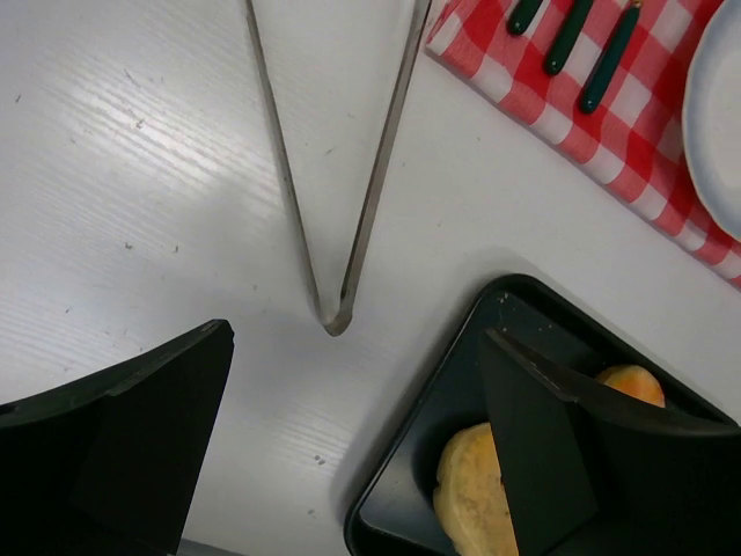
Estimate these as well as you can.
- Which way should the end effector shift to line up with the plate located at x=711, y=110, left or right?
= right
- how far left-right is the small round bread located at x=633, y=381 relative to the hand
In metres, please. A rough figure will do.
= right: 0.22
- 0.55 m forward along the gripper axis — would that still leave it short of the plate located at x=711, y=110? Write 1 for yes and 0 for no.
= 0
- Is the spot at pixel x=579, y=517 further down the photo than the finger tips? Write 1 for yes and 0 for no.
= 1
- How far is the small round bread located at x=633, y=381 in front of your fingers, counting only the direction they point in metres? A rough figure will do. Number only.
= 0.09
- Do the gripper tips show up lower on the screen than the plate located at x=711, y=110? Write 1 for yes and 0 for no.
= 1
